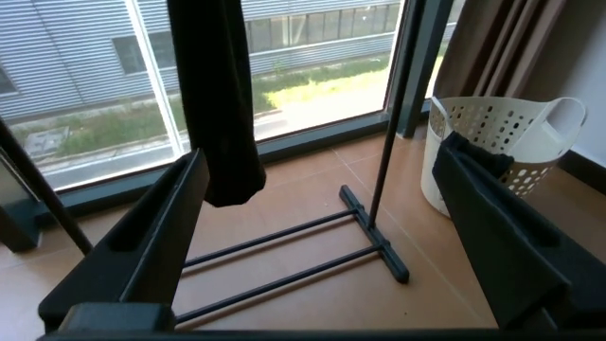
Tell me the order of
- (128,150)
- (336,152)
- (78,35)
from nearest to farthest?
(78,35)
(128,150)
(336,152)

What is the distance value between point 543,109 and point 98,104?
4.788 feet

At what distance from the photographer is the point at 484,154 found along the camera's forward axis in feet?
2.783

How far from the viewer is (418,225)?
105.5cm

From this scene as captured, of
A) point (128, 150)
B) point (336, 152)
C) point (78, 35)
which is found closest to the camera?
point (78, 35)

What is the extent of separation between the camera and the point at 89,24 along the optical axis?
0.836m

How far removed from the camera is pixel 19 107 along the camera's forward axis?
34.31 inches

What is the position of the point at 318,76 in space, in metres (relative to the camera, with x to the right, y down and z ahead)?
(0.068, -0.379, 1.244)

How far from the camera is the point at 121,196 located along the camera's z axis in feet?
3.506

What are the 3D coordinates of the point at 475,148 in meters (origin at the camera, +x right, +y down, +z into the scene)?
(0.487, -0.061, 0.858)

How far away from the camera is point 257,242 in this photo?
96.5cm

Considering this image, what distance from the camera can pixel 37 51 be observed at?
0.825 meters

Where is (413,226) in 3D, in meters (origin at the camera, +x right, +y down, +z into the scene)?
(0.381, 0.193, 1.051)

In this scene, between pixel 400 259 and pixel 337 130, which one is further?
pixel 337 130

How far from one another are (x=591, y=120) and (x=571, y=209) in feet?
1.204

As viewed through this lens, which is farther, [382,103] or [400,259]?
[382,103]

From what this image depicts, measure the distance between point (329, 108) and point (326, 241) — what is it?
2.021 ft

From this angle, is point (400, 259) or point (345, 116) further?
point (345, 116)

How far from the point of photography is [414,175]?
125.3cm

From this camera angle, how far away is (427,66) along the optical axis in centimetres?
124.2

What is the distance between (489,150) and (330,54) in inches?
28.43

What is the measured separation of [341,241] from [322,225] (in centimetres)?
8.5

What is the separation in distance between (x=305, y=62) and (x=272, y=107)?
0.215 meters
